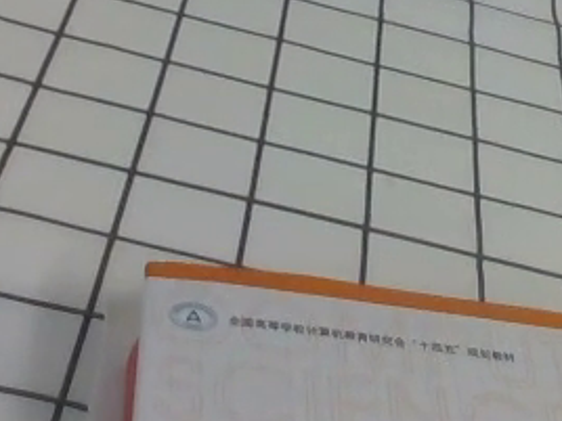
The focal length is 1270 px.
> What distance is the surface at (x=378, y=32) from the camera at? Answer in cm. Roughly is fine.
62
> I'm trying to figure out if the surface at (x=531, y=357) or the surface at (x=252, y=254) is closer to the camera. Which?
surface at (x=531, y=357)
> How far is the surface at (x=353, y=355) from where the picture was taken? Answer in cm. Roughly is fine.
39
> Give me the depth of the surface at (x=275, y=164). Answer in cm. Roughly is fine.
52
> Work out how far the surface at (x=137, y=300) is from the camera's viewpoint. Answer in cm. Roughly is fine.
45
> What's the distance between the surface at (x=378, y=32) and the surface at (x=353, y=355)? Answer in cm. Roughly is fine.
26
> What's the distance from my viewpoint to the surface at (x=365, y=30)? Answer in cm. Roughly is fine.
62
